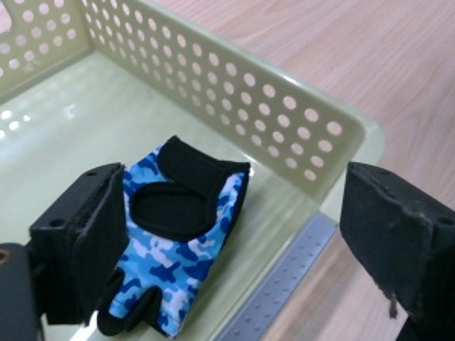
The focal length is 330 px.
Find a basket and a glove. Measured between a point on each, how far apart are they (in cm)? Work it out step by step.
Basket: pixel (102, 79), depth ≈ 30.7 cm
Glove: pixel (184, 187), depth ≈ 21.5 cm
Offset in the image plane ≈ 12.5 cm
Depth offset = 30.7 - 21.5 = 9.2 cm
Distance = √(offset in the image plane² + depth offset²) = √(12.5² + 9.2²) = 15.5 cm
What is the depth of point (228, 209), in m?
0.193
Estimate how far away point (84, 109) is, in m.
0.284
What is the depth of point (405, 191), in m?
0.078
